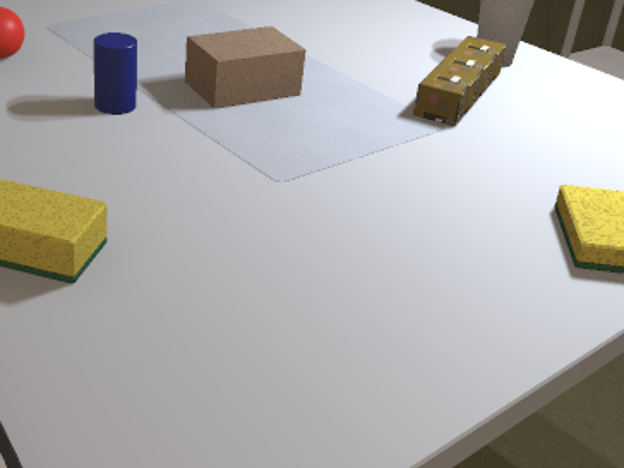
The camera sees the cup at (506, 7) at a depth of 113.6 centimetres.
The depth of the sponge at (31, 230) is 69.0 centimetres.
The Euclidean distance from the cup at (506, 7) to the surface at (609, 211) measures 38.3 centimetres.
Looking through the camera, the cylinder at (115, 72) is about 93.6 centimetres away.
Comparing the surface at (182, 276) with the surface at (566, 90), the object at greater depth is the surface at (566, 90).
